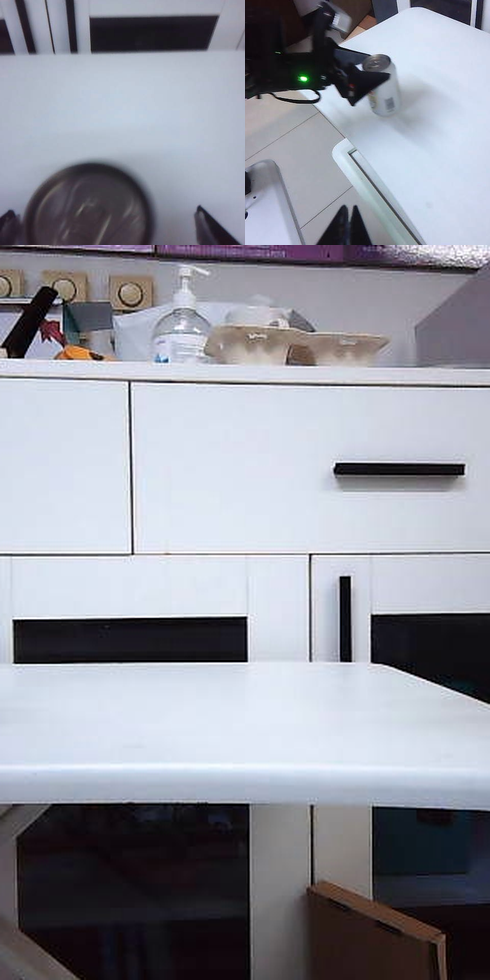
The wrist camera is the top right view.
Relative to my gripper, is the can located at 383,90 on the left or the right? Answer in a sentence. Relative to the end effector, the can located at 383,90 falls on the right.
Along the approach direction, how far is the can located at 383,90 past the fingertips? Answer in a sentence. The approach-axis offset between the TCP and the can located at 383,90 is 35cm.
